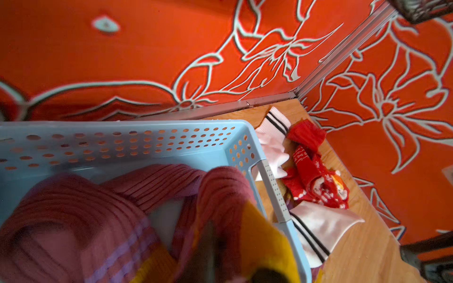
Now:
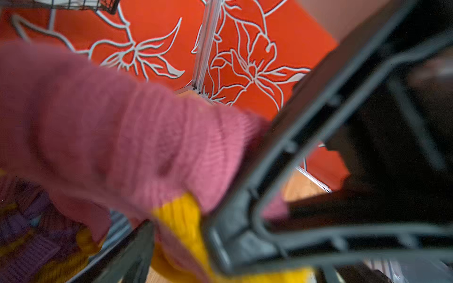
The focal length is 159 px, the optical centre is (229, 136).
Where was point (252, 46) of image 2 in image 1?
[406, 82]
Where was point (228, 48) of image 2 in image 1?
[365, 72]
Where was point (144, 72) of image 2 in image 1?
[277, 70]
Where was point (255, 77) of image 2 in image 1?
[386, 117]
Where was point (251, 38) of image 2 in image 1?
[411, 73]
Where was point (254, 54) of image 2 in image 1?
[403, 92]
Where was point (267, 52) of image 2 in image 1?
[428, 97]
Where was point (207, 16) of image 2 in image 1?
[362, 28]
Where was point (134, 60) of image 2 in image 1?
[281, 56]
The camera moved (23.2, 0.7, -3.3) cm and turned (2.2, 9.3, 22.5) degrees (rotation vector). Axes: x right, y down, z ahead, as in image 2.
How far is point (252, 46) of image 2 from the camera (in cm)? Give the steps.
Match in image 1: (406, 82)
Lens distortion: small, but non-square pixels can throw off triangulation
Depth by eye ≈ 51.7 cm
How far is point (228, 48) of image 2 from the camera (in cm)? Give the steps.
Match in image 1: (365, 72)
Lens distortion: small, but non-square pixels can throw off triangulation
Depth by eye ≈ 56.2 cm
